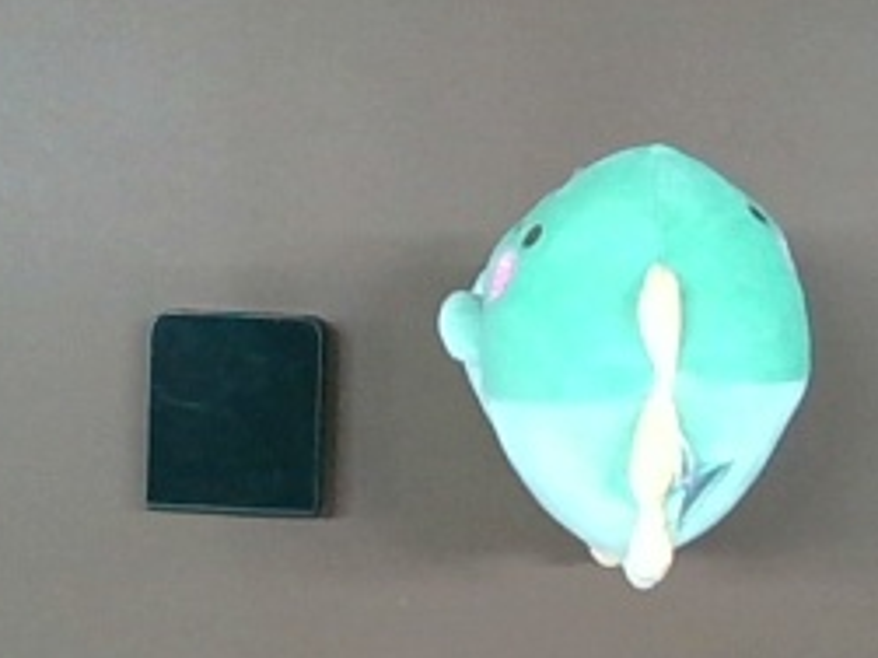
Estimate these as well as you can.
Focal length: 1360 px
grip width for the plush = 11.0 cm
